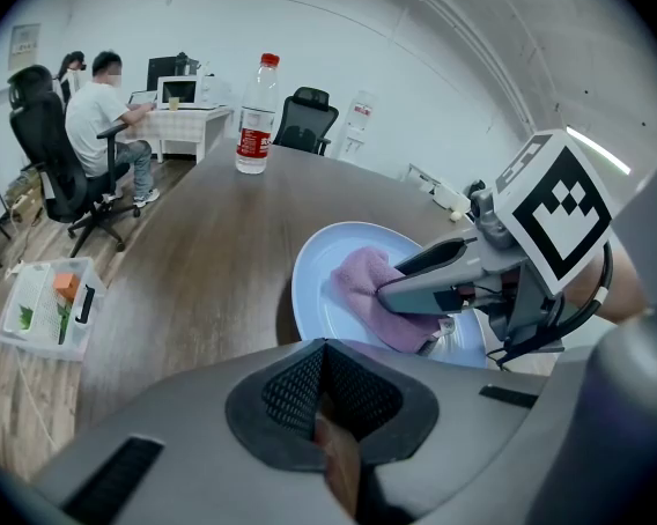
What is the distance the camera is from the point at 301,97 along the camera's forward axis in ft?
4.237

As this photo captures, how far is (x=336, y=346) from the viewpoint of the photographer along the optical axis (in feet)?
0.326

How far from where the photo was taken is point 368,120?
2.022 m

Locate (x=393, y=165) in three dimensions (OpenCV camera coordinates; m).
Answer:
(1.065, -1.558, 2.529)

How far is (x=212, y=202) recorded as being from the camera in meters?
0.224

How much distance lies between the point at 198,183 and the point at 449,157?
3.823 meters

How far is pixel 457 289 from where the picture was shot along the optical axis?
0.109 metres

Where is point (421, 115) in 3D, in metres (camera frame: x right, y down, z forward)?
(1.467, -2.282, 2.047)

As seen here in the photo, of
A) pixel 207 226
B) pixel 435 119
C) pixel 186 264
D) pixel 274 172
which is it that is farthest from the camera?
pixel 435 119

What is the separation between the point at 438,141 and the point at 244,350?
144.34 inches

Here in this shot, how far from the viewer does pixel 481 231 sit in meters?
0.119

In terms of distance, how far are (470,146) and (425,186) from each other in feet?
5.607

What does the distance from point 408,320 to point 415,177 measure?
10.224 ft

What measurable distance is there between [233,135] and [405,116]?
247.7 centimetres

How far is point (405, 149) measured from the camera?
93.81 inches

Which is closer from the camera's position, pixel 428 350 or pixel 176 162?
pixel 428 350

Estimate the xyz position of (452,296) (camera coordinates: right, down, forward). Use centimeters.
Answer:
(9.1, 2.5, 11.2)

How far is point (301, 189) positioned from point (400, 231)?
0.232m

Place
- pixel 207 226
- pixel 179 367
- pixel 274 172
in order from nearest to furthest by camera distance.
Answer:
pixel 179 367, pixel 207 226, pixel 274 172

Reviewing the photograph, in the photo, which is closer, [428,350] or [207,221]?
[428,350]

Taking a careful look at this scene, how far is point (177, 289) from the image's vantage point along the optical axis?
0.427 feet

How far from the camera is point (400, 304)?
0.495ft

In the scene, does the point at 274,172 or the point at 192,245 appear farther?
the point at 274,172
